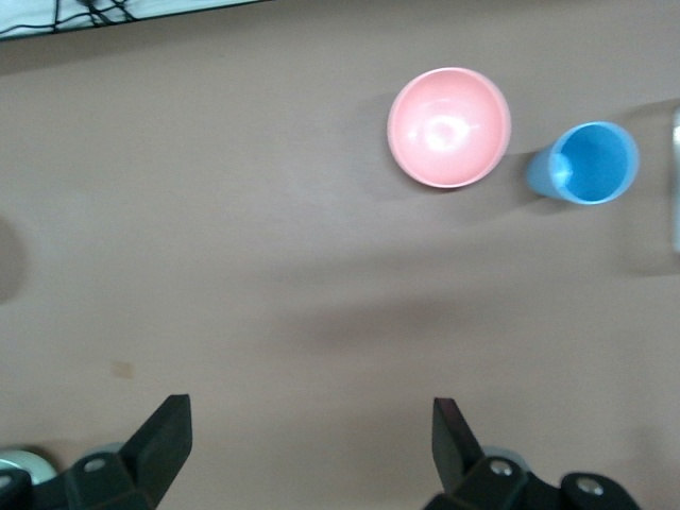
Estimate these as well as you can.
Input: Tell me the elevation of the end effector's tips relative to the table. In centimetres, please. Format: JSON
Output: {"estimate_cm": 38.7}
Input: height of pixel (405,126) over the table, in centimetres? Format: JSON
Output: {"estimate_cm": 2.5}
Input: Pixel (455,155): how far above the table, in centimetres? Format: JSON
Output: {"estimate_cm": 1.5}
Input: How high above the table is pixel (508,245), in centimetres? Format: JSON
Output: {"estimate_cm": 0.0}
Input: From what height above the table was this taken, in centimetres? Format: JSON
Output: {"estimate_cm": 54.3}
